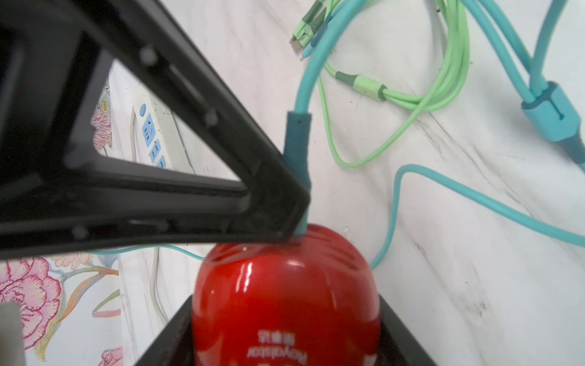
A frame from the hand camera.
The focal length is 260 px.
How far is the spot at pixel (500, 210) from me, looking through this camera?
around 14.7 cm
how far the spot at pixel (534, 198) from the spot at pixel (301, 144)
around 14.2 cm
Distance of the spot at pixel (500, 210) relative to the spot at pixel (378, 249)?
around 7.5 cm
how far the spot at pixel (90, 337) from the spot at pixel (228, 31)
around 60.3 cm
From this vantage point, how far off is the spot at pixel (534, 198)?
around 13.8 cm
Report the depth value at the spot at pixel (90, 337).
around 53.5 cm
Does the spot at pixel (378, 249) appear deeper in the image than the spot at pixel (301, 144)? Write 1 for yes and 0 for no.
1
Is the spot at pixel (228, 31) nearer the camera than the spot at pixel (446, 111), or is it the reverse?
the spot at pixel (446, 111)
